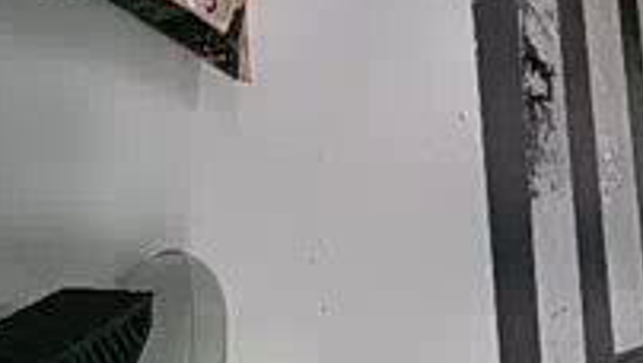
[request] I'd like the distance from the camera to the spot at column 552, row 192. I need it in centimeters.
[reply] approx. 255.5 cm
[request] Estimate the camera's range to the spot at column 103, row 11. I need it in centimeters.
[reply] approx. 32.6 cm
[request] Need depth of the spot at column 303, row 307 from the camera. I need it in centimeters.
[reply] approx. 40.7 cm
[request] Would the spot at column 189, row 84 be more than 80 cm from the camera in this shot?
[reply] no
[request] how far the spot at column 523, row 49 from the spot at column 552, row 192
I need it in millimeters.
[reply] approx. 553 mm
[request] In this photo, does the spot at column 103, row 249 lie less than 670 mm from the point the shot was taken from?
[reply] yes
